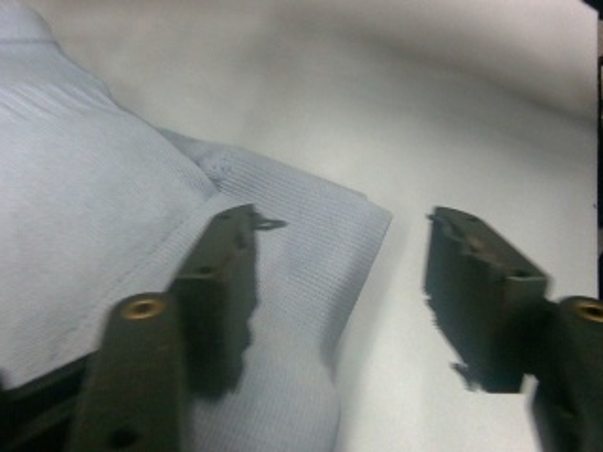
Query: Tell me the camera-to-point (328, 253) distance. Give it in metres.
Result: about 0.159 m
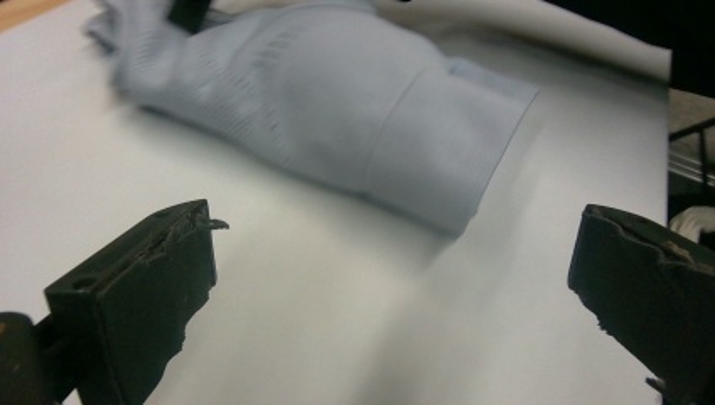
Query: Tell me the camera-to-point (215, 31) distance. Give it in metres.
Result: about 0.237 m
